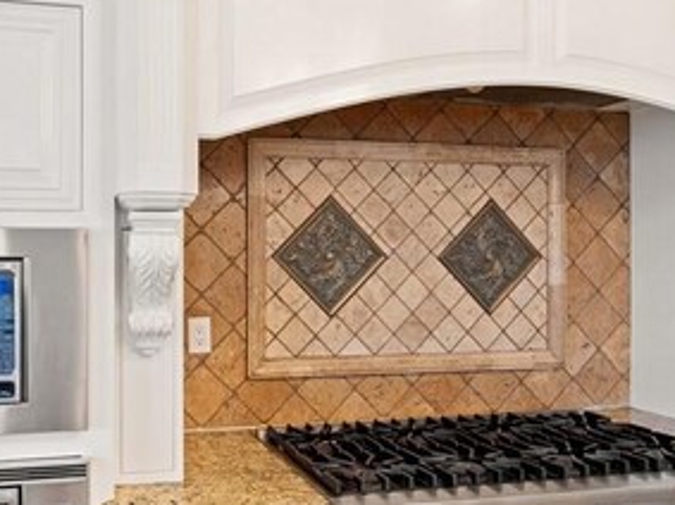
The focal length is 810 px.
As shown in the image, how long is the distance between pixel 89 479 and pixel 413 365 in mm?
1293

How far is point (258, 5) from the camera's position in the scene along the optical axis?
1.90 m

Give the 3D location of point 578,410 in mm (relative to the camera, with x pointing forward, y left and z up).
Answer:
(2996, -822, -559)

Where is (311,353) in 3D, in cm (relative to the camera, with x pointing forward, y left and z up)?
(262, 9, -33)

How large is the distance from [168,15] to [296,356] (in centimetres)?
123

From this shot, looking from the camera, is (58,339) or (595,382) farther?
(595,382)

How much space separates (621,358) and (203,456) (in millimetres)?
1658

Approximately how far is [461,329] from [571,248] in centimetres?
52

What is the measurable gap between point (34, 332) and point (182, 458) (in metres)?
0.50

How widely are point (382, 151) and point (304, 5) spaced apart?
852 mm

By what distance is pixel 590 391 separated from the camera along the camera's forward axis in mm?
3062

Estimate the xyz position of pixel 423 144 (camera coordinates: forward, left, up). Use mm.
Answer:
(2797, -272, 361)

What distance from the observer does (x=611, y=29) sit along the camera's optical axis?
7.51 ft

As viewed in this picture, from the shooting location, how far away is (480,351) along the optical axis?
288 cm

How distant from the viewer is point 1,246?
1687mm

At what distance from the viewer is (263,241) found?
2.56 m

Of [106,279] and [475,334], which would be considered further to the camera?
[475,334]

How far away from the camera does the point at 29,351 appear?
1.71 m

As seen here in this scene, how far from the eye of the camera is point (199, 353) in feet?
8.10

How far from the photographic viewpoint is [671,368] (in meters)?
2.99

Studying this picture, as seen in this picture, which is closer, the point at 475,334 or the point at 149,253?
the point at 149,253
